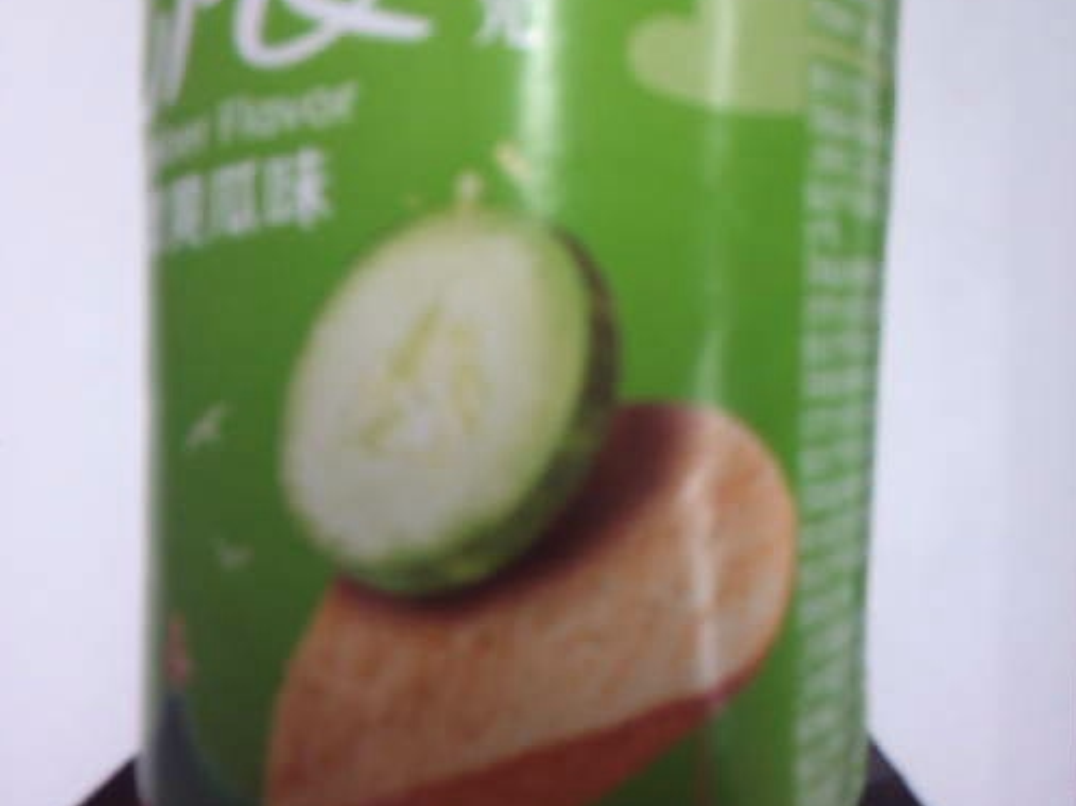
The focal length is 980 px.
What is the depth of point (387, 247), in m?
0.060
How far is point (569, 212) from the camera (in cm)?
6.1
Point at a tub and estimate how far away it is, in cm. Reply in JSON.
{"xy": [513, 290], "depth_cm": 6.0}
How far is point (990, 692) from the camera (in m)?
0.270
